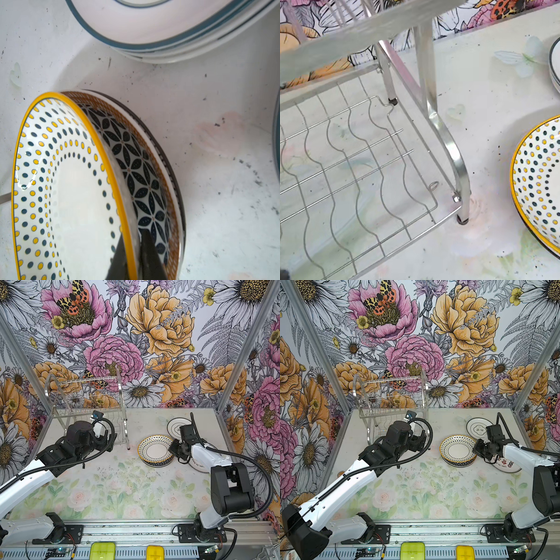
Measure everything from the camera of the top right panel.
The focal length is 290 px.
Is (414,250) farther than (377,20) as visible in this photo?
Yes

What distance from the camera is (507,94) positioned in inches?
19.94

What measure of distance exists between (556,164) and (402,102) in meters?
0.271

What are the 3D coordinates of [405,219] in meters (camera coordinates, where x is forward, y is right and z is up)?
(0.409, -0.019, -0.101)

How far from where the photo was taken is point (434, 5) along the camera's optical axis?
0.398 feet

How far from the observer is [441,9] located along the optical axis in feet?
0.407

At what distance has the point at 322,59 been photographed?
109mm

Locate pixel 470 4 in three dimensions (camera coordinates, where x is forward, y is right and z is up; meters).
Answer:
(0.586, 0.107, 0.266)

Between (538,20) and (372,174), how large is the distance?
467mm

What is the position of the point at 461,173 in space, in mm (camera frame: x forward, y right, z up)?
(296, 43, -31)

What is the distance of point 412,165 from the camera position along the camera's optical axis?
0.451 metres

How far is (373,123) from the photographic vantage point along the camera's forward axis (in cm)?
50.0

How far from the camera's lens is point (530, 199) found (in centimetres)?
38.4

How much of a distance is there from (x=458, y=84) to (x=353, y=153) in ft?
0.717

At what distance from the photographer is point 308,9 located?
484mm

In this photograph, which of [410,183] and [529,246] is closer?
[529,246]

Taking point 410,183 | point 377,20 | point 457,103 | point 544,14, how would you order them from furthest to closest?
point 544,14 > point 457,103 > point 410,183 > point 377,20

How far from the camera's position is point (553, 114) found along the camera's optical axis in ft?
1.562

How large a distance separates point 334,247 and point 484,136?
26.8 cm

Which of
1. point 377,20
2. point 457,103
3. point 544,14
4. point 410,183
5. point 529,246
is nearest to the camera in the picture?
point 377,20

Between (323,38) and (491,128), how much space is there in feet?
1.307

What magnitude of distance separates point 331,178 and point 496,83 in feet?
1.054
